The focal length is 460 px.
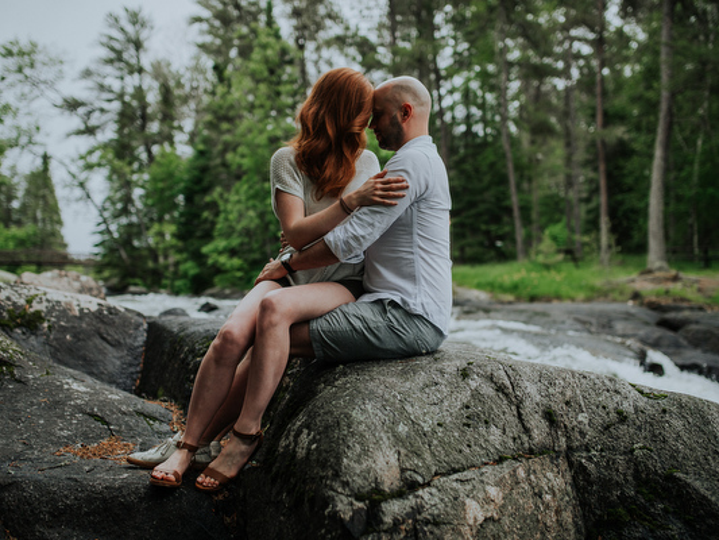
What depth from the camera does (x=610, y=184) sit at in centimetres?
2960

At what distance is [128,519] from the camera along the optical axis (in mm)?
2026

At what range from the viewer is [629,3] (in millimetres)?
16786

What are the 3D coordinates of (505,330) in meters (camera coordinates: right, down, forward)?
(2.70, 1.11, 8.52)

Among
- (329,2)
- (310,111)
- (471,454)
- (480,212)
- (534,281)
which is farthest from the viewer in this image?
(480,212)

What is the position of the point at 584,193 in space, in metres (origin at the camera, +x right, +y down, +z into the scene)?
(16.45, -5.56, 33.49)

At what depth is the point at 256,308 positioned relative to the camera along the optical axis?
2.27 metres

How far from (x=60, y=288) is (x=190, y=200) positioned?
490 inches

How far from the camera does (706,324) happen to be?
7.83 m

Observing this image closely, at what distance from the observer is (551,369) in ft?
7.99

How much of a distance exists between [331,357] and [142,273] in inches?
917

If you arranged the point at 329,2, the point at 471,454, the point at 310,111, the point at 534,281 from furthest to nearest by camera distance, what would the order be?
the point at 329,2, the point at 534,281, the point at 310,111, the point at 471,454

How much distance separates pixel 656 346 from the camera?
763cm

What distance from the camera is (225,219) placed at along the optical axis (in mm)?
18367

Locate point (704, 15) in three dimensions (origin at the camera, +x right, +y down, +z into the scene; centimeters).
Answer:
(1317, -970, 1747)

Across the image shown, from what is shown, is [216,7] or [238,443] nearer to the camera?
[238,443]

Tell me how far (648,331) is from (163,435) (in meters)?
8.40

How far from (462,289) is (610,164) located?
19944 millimetres

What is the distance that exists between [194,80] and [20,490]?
28.0 metres

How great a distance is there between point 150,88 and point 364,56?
1346 centimetres

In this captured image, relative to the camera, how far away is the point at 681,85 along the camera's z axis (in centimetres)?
1548

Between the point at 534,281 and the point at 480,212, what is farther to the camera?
the point at 480,212
